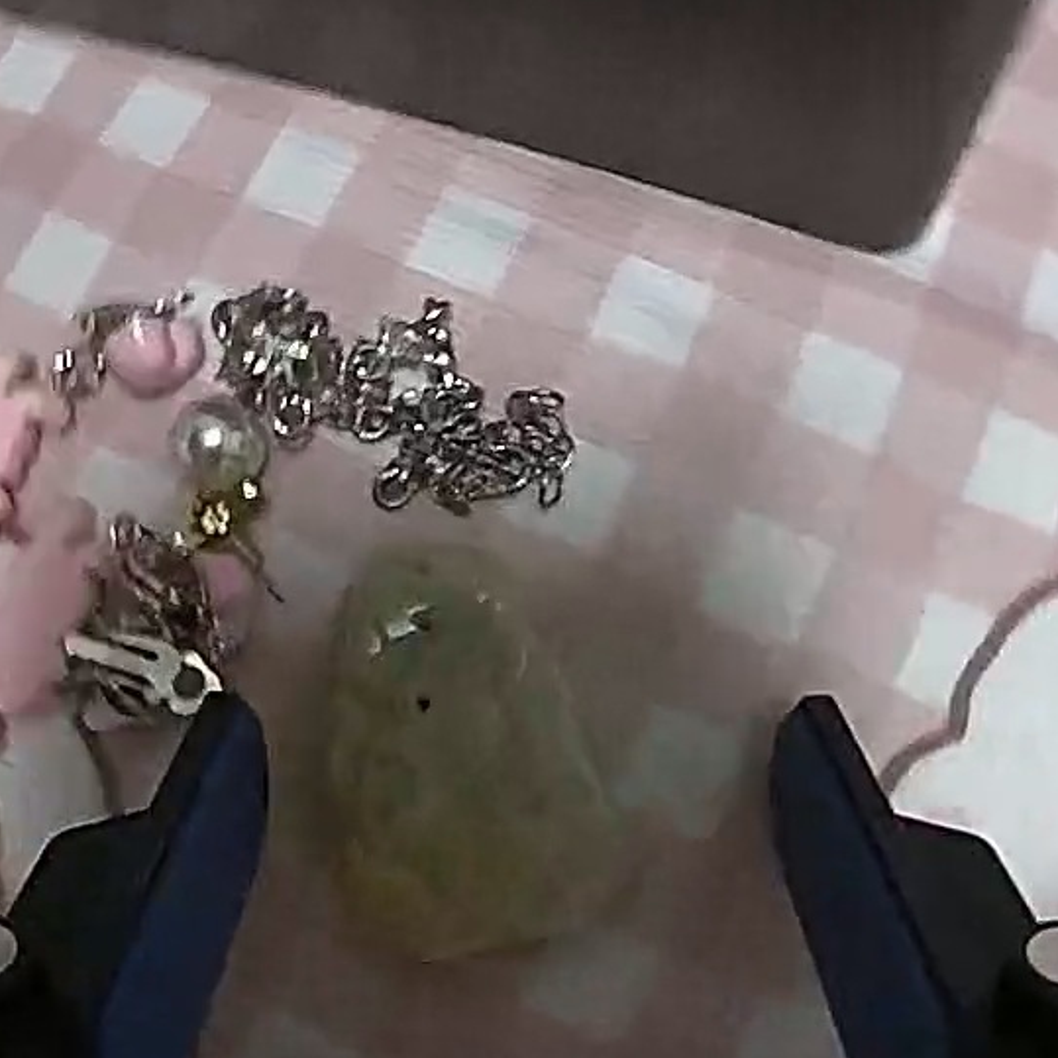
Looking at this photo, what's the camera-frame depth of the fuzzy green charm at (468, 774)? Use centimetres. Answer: Maybe 12.3cm.
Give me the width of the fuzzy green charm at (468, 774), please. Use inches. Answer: It measures about 1.3in.
